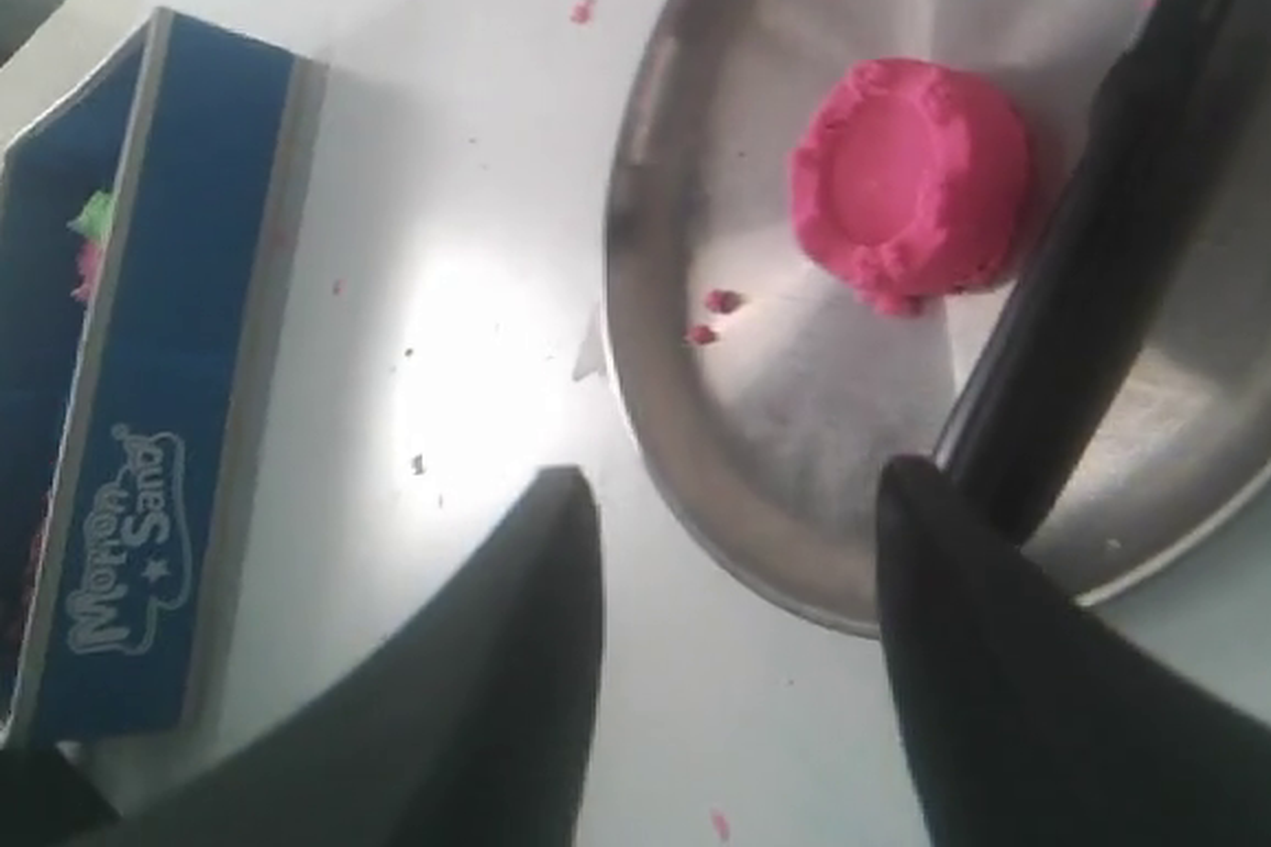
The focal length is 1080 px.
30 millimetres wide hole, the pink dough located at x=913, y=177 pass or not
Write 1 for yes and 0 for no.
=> 0
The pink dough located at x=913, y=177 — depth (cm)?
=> Roughly 29.0 centimetres from the viewpoint.
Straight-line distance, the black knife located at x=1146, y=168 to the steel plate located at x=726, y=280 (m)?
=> That's roughly 0.151 metres.
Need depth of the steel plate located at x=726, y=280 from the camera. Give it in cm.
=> Somewhere near 36.4 centimetres.
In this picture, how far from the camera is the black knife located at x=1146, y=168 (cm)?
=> That's 24.8 centimetres.
